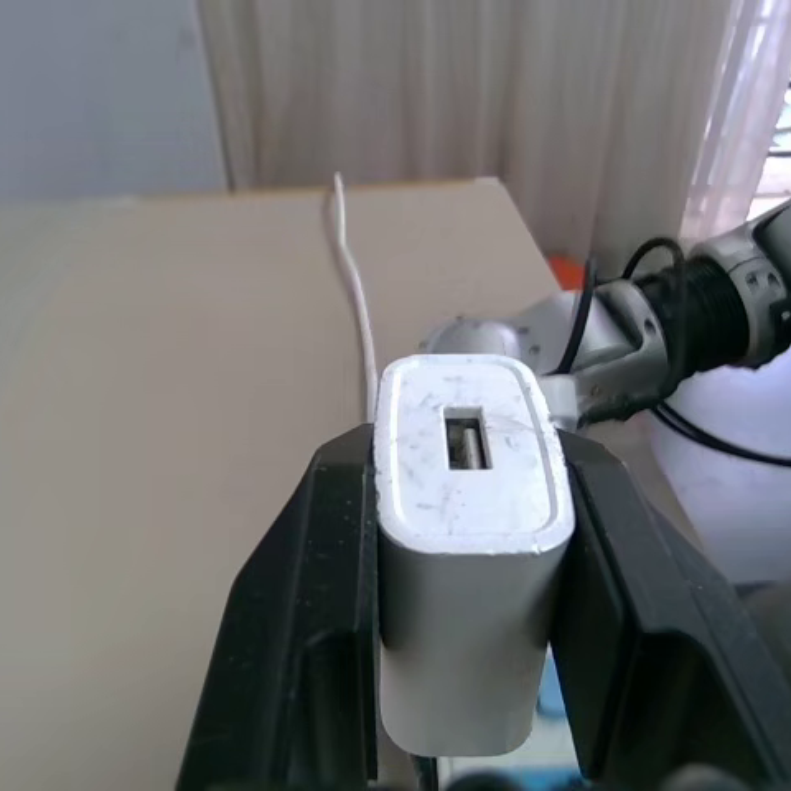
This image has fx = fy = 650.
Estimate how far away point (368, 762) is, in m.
0.069
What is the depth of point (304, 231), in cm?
57.4
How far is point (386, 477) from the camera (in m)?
0.076
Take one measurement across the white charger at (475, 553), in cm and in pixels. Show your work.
Real span ≈ 5.8 cm
Endpoints: (471, 355), (480, 754)
Span in the image = √((480 - 471)² + (754 - 355)²) = 399 px
